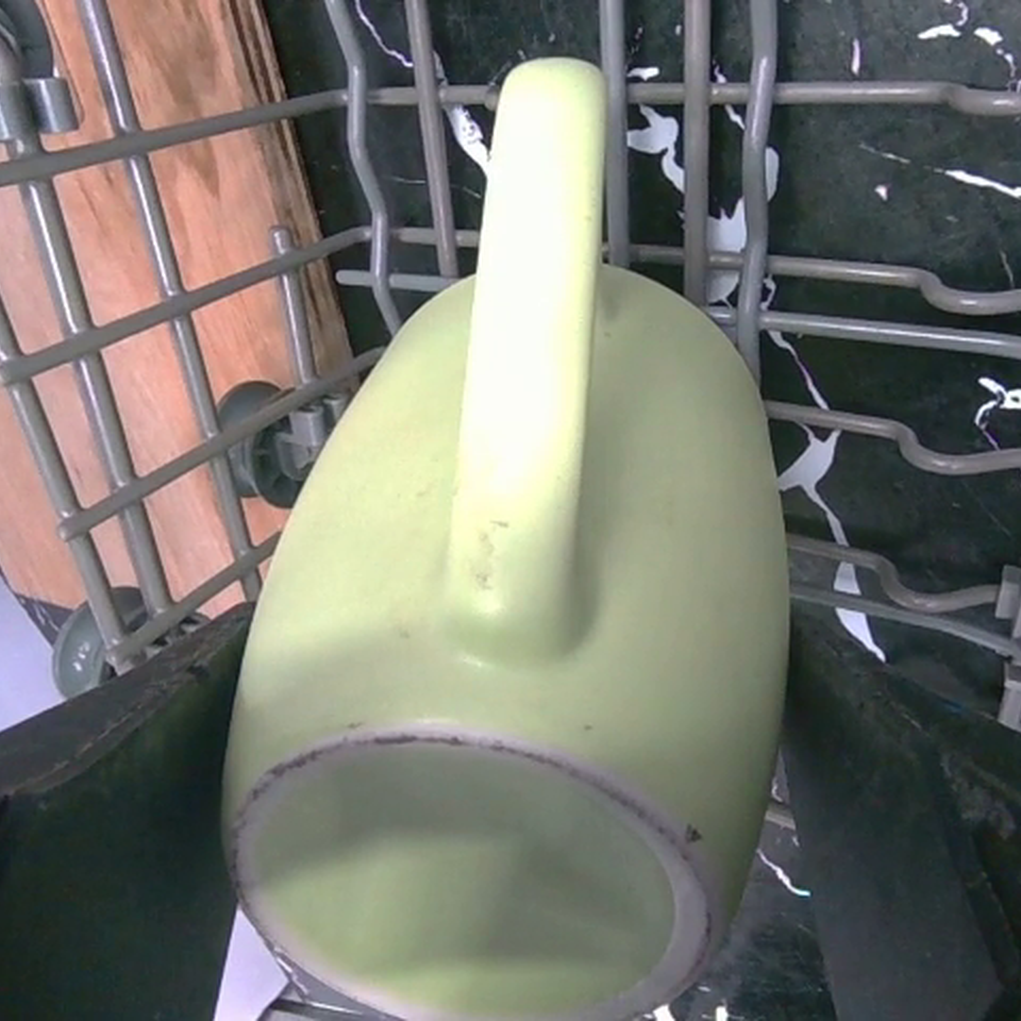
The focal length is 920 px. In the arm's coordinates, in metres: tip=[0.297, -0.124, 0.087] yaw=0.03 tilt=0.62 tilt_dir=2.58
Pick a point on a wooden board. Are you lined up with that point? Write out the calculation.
Wooden board: at (196, 47)
Where the gripper would land, going straight down: (525, 628)
Gap right in the image ≈ -0.116 m
Gap up in the image ≈ 0.077 m
Image right, in the arm's axes = (cos(yaw), sin(yaw)) = (cos(0.03), sin(0.03)) = (1.000, 0.030)
Image up, in the arm's axes = (-sin(yaw), cos(yaw)) = (-0.030, 1.000)
Move = gap right × image right + gap up × image up = -0.116 × (1.000, 0.030) + 0.077 × (-0.030, 1.000) = (-0.118, 0.074) m
Goal = tip + move = (0.297, -0.124) + (-0.118, 0.074) = (0.179, -0.050) m
Length of the move = √((-0.118)² + 0.074²) = 0.139 m
Lined up (within 0.02 m)? 0.139 ≥ 0.02, so no
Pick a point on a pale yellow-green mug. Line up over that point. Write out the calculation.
Pale yellow-green mug: at (509, 711)
Where the gripper would land, going straight down: (525, 628)
Gap right in the image ≈ 0.027 m
Gap up in the image ≈ 0.031 m (as if seen from straight overhead; perspective puts the point's pixel below the landing spot)
Image right, in the arm's axes = (cos(yaw), sin(yaw)) = (cos(0.03), sin(0.03)) = (1.000, 0.030)
Image up, in the arm's axes = (-sin(yaw), cos(yaw)) = (-0.030, 1.000)
Move = gap right × image right + gap up × image up = 0.027 × (1.000, 0.030) + 0.031 × (-0.030, 1.000) = (0.026, 0.032) m
Goal = tip + move = (0.297, -0.124) + (0.026, 0.032) = (0.323, -0.092) m
Length of the move = √(0.026² + 0.032²) = 0.041 m
Lined up to begin with (within 0.02 m)? 0.041 ≥ 0.02, so no
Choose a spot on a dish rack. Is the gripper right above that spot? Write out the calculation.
Dish rack: at (266, 426)
Where the gripper would land, going straight down: (525, 628)
Gap right in the image ≈ -0.081 m
Gap up in the image ≈ 0.005 m
Image right, in the arm's axes = (cos(yaw), sin(yaw)) = (cos(0.03), sin(0.03)) = (1.000, 0.030)
Image up, in the arm's axes = (-sin(yaw), cos(yaw)) = (-0.030, 1.000)
Move = gap right × image right + gap up × image up = -0.081 × (1.000, 0.030) + 0.005 × (-0.030, 1.000) = (-0.081, 0.003) m
Goal = tip + move = (0.297, -0.124) + (-0.081, 0.003) = (0.216, -0.121) m
Length of the move = √((-0.081)² + 0.003²) = 0.081 m
Lined up (within 0.02 m)? 0.081 ≥ 0.02, so no
